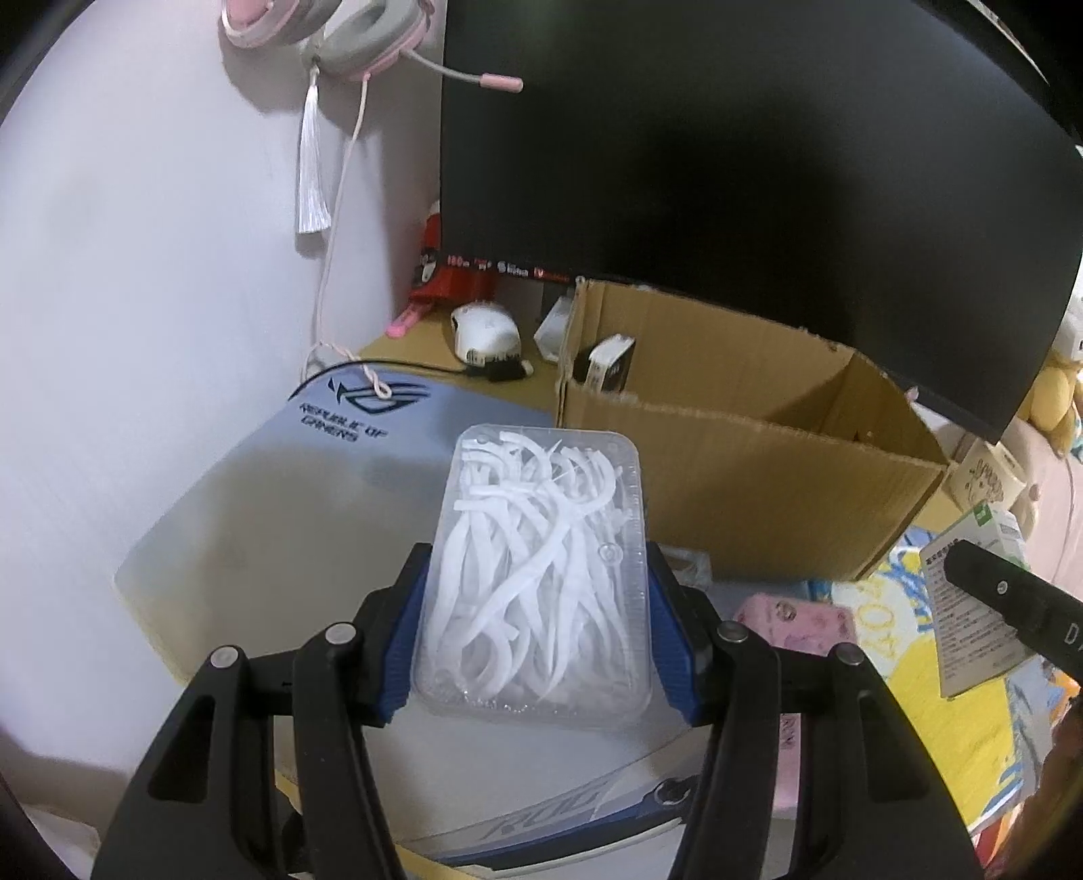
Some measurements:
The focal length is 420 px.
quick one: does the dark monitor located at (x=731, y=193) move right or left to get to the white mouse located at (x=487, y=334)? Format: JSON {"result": "left"}
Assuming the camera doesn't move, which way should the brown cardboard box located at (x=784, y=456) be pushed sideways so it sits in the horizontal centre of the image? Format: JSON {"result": "left"}
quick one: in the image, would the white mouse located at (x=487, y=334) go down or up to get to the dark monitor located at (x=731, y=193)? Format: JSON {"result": "up"}
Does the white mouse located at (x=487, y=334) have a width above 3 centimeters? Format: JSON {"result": true}
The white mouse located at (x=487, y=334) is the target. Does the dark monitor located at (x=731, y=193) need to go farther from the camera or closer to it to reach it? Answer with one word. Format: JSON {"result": "farther"}
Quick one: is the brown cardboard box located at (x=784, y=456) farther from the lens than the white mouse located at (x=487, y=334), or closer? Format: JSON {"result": "closer"}
